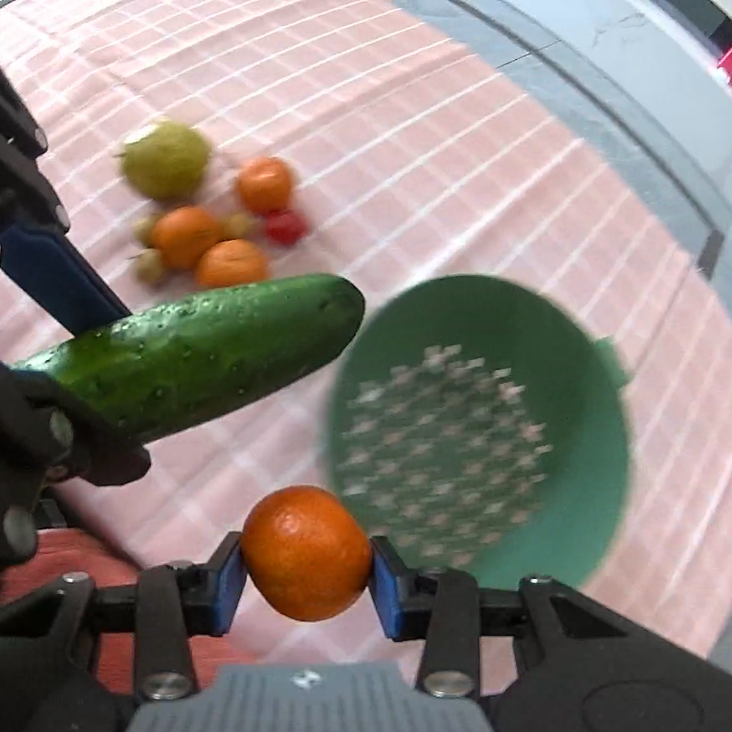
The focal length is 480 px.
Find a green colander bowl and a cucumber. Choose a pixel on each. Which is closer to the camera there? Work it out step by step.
Green colander bowl: at (502, 331), depth ~ 28.4 cm
Cucumber: at (174, 367), depth ~ 11.9 cm
Comparison: 11.9 < 28.4
Closer to the camera: cucumber
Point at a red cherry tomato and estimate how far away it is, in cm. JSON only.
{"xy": [285, 227], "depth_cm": 31.3}
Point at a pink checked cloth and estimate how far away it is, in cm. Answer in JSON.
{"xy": [431, 169], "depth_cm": 35.4}
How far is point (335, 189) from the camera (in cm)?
34.2
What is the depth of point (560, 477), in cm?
29.6
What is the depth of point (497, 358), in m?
0.310
